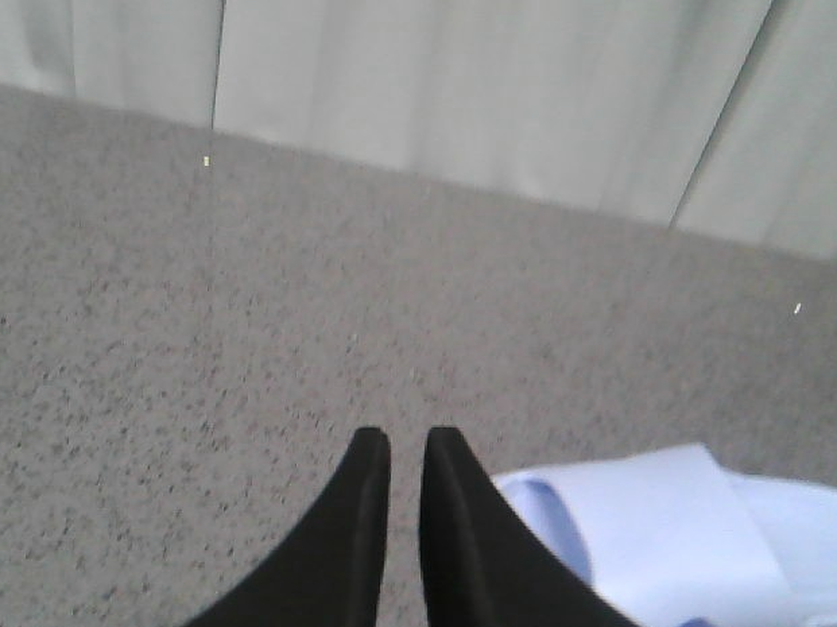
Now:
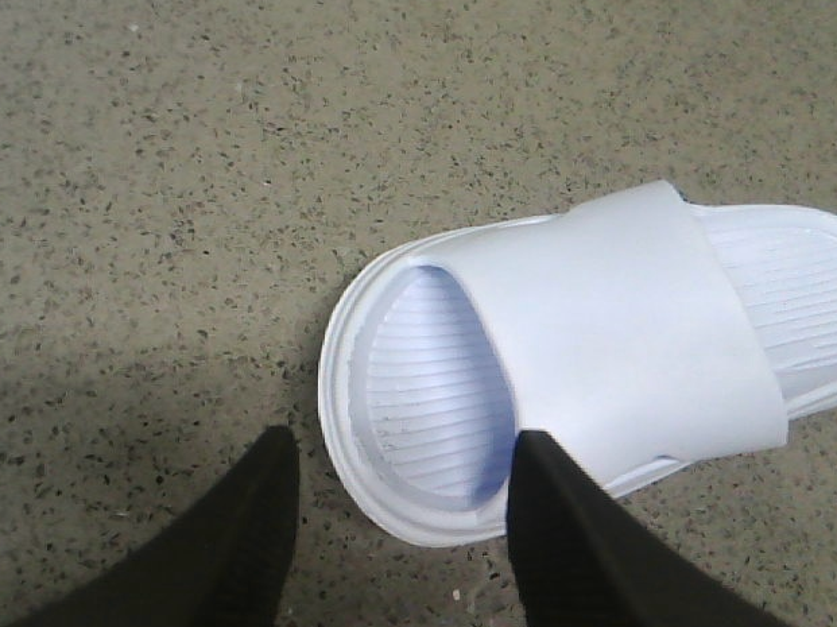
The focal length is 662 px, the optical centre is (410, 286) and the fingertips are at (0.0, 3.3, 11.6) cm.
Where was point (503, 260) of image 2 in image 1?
[586, 479]
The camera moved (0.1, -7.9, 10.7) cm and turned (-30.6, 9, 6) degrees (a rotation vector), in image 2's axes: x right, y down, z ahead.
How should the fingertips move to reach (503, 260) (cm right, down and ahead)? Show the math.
Match in image 1: (586, 479)
Lens distortion: small
With the camera's turn undone = (586, 479) rotated by (30.6, -9, -6) degrees = (476, 103)
Shift in y = 103 - 260 = -157 px
Pixels from centre = 103 - 286 = -183 px
Depth = (focal length * move down - pixels from centre * move ahead) / shift = (662 * (-7.9) - (-183) * 10.7) / (-157) = (-5229.8 - (-1958.1)) / (-157) = -3271.7 / (-157) = 20.8 cm
Right of the camera = (x - centre x) * depth / focal length = (503 - 410) * 20.8 / 662 = 2.9 cm
Down from the camera = (y - centre y) * depth / focal length = (260 - 286) * 20.8 / 662 = -0.8 cm
Offset = (right, down, depth) - fingertips = (2.9, -0.8, 20.8) - (0.0, 3.3, 11.6) = (2.9, -4.1, 9.2) cm
Between the fingers? no
